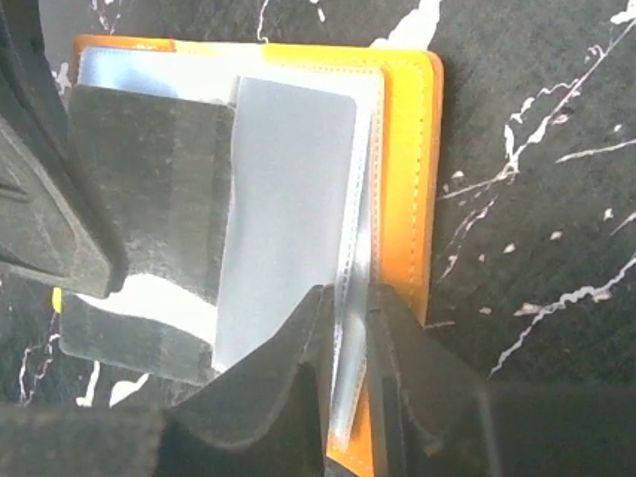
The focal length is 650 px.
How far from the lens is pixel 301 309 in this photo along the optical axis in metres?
0.124

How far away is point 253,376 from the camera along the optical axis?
0.296ft

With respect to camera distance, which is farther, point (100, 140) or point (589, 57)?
point (100, 140)

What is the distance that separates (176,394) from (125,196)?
0.232 ft

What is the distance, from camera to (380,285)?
14.0cm

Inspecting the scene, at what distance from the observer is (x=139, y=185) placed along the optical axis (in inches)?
7.97

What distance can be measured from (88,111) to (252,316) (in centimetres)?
8.6

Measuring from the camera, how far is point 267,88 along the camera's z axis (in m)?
0.172

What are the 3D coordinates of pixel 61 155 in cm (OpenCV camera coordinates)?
(-7.5, -2.5, 19.5)

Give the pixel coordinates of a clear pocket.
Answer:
[362,222]

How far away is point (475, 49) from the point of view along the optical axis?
0.436 feet

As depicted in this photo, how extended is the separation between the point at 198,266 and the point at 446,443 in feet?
0.529

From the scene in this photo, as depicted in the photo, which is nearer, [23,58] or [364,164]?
[364,164]

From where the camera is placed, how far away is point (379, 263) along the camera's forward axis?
151 millimetres

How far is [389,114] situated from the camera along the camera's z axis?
0.475ft

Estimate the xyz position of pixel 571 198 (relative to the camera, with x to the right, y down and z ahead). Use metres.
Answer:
(0.049, -0.008, 0.122)

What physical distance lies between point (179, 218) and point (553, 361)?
4.61 inches

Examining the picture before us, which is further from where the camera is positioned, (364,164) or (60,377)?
(60,377)
